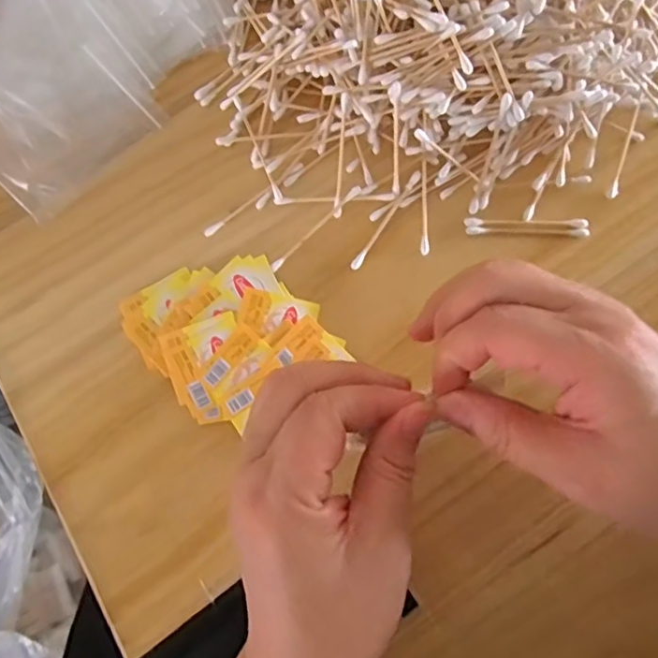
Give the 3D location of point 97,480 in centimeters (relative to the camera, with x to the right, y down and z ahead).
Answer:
(-12.3, 7.6, 31.4)

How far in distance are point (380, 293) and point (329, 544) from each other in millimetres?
155

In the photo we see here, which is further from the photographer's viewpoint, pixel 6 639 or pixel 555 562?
pixel 6 639

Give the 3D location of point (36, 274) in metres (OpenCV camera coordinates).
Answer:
(-0.171, -0.033, 0.323)

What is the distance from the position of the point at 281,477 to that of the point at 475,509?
15.3cm

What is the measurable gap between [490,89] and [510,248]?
9.3cm

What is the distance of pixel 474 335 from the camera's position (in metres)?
0.233

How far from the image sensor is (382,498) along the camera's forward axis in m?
0.231

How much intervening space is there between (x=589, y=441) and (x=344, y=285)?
6.11 inches

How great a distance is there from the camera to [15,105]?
317 millimetres

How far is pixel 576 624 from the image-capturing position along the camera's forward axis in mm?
325

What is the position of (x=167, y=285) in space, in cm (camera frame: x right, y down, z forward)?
(-9.4, -2.8, 32.7)

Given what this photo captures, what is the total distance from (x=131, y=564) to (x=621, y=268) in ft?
1.026

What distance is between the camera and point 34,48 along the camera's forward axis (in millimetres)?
319

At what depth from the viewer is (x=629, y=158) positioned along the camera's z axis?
1.161 feet

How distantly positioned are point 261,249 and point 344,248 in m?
0.049

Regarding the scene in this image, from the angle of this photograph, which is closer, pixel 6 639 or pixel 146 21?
pixel 146 21

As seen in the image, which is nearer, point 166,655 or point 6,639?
point 166,655

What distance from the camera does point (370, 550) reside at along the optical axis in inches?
8.82

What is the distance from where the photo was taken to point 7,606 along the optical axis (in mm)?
623

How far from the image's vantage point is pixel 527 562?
1.081 feet
